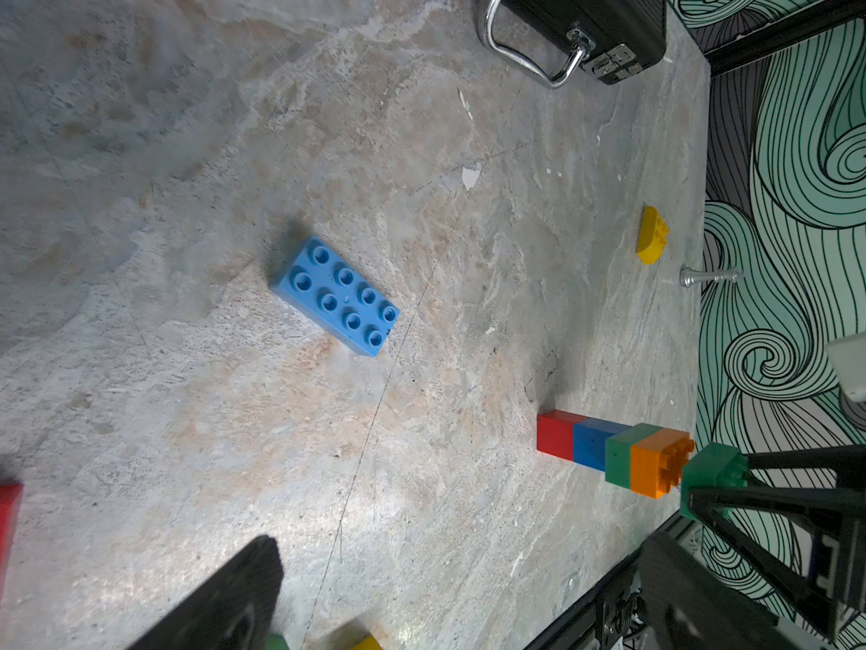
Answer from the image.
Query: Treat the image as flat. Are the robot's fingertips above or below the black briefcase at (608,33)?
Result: Below
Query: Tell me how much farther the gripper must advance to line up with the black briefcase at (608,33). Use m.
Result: Approx. 0.338 m
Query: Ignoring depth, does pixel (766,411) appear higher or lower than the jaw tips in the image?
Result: Higher
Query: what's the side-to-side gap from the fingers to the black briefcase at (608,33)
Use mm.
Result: 129 mm right
